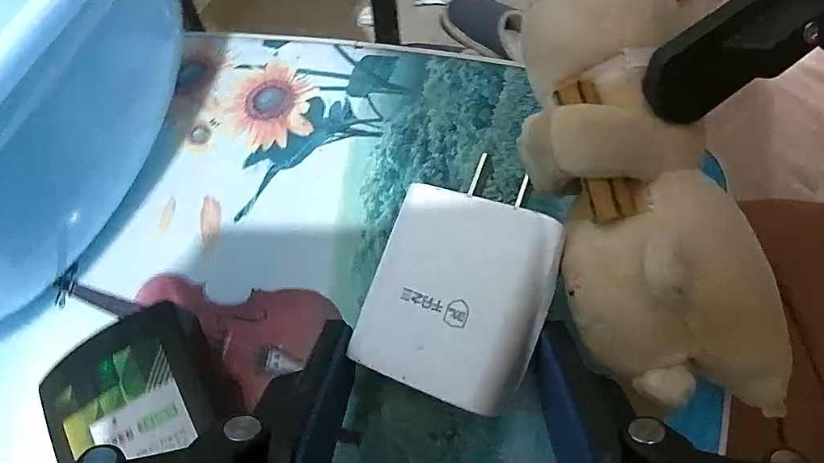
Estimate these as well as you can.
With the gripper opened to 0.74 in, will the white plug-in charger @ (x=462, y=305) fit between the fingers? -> no
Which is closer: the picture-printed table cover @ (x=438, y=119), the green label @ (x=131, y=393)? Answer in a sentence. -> Looking at the picture-printed table cover @ (x=438, y=119) and the green label @ (x=131, y=393), the camera sits closer to the green label.
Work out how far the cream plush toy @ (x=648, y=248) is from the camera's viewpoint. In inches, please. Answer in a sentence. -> The depth of the cream plush toy @ (x=648, y=248) is 3.8 in.
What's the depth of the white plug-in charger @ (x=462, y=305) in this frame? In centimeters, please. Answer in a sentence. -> Measured from the camera, the white plug-in charger @ (x=462, y=305) is 10.7 cm away.
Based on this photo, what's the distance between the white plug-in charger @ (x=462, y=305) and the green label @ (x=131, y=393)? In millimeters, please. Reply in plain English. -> Straight-line distance, the white plug-in charger @ (x=462, y=305) to the green label @ (x=131, y=393): 95 mm.
